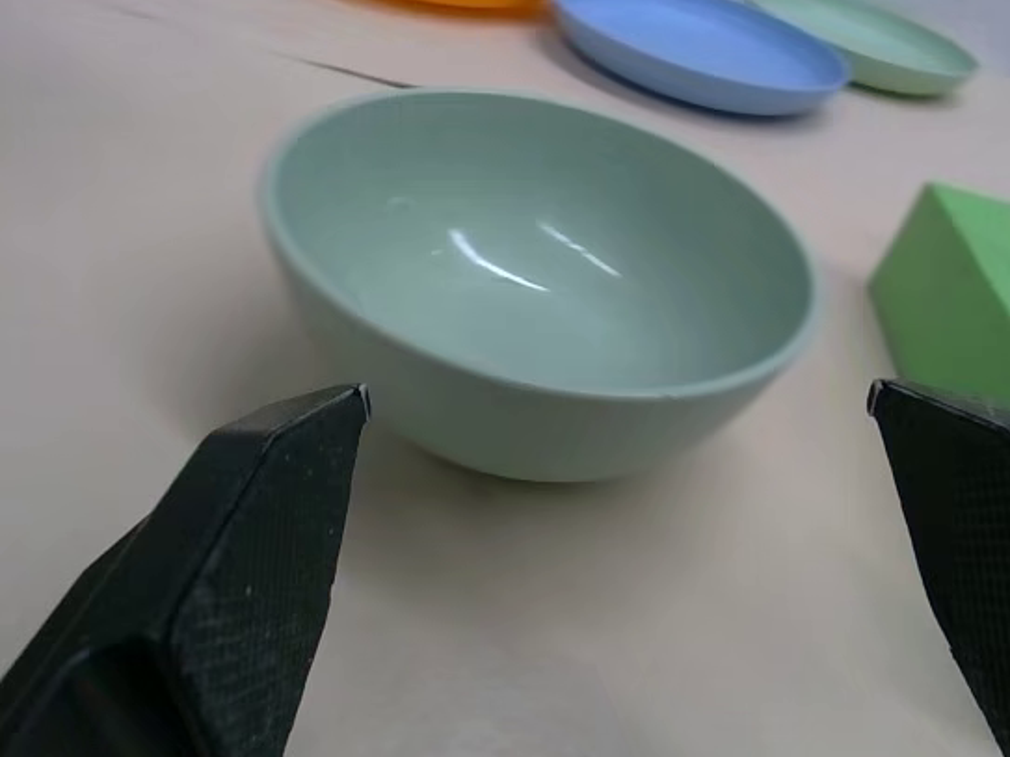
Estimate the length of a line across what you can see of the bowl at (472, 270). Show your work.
Actual span ≈ 11.5 cm
Edge pixels: (260, 200), (780, 373)
Apparent span = √((780 − 260)² + (373 − 200)²) = 548 px
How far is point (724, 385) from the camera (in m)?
0.139
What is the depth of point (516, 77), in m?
0.380
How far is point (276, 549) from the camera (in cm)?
7.1
